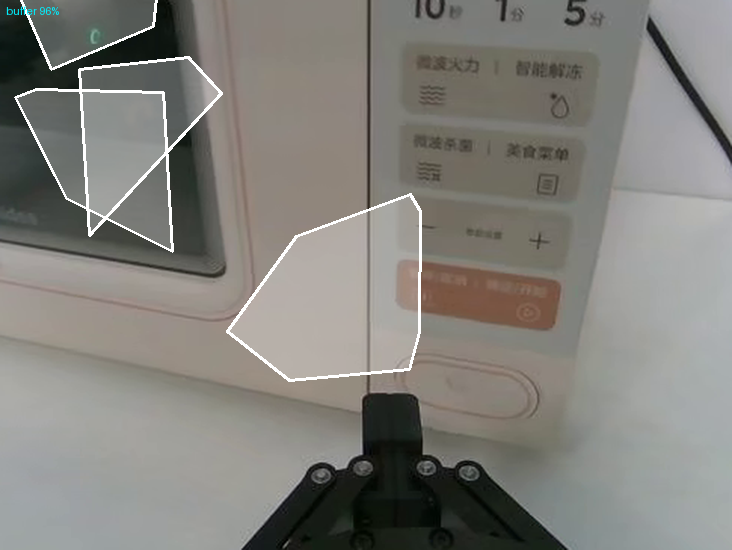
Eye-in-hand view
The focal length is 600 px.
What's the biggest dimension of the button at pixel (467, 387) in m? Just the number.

0.057

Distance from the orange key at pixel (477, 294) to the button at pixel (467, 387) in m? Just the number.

0.047

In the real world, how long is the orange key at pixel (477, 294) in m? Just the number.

0.058

